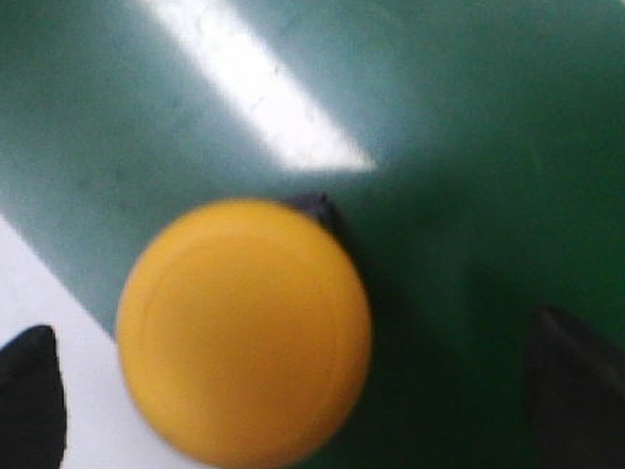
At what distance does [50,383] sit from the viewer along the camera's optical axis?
0.109 m

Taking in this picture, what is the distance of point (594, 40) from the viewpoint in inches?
6.28

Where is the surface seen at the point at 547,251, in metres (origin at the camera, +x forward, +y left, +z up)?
(0.164, -0.055, -0.004)

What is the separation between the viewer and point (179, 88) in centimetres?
16.8

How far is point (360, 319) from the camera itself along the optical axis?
0.108 metres

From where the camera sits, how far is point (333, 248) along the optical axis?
109 mm

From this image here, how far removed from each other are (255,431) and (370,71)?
0.305 ft

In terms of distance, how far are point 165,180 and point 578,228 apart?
0.099 metres

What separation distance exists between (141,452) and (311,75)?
15.2 cm

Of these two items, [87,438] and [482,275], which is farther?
[87,438]

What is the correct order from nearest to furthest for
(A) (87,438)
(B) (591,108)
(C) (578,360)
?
1. (C) (578,360)
2. (B) (591,108)
3. (A) (87,438)

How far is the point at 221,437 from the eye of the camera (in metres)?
0.105

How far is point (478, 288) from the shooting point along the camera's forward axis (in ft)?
0.544

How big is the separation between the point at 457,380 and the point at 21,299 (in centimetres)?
15.7

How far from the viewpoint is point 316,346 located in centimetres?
10.4

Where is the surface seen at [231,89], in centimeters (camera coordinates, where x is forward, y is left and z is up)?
(16.7, 2.0, 3.5)

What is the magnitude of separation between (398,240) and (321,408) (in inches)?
2.72

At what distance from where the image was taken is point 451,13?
6.37 inches

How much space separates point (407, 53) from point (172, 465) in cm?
16.4

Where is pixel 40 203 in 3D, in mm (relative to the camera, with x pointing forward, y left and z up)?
(172, 68, 8)

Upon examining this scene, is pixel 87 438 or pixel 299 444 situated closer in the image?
pixel 299 444

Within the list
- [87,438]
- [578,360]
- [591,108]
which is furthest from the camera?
[87,438]
